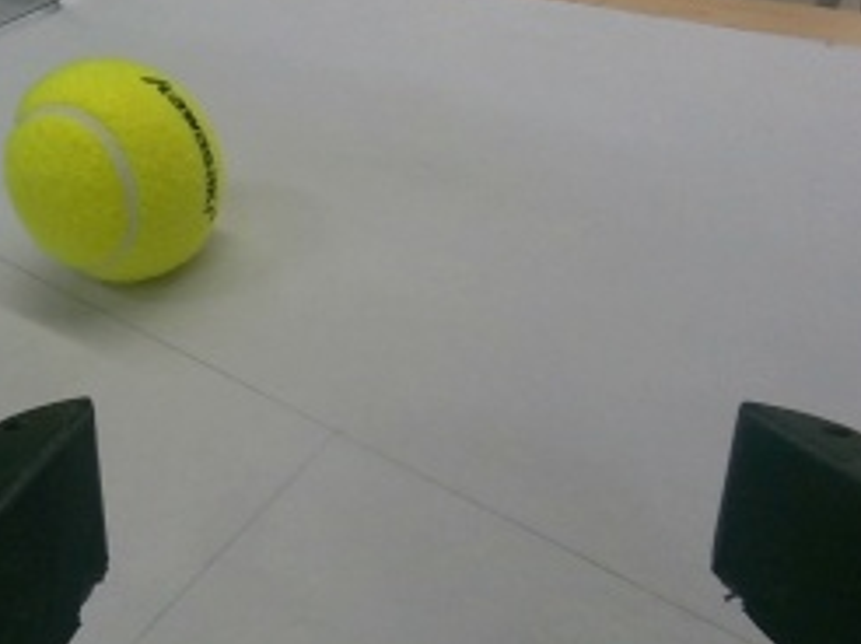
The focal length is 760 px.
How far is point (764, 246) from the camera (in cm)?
24.2
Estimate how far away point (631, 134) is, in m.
0.296
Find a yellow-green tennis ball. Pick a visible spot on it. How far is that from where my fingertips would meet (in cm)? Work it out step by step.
Where the fingertips would meet: pixel (398, 446), depth ≈ 11.2 cm
Yellow-green tennis ball: pixel (113, 173), depth ≈ 21.2 cm
Forward = object depth − fingertip depth = 21.2 − 11.2 = 10.0 cm
Right of the fingertips ≈ -7.2 cm
Down from the fingertips ≈ -7.0 cm
Total distance = √(forward² + right² + down²) = √(10.0² + (-7.2)² + (-7.0)²) = 14.2 cm
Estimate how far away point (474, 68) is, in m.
0.347
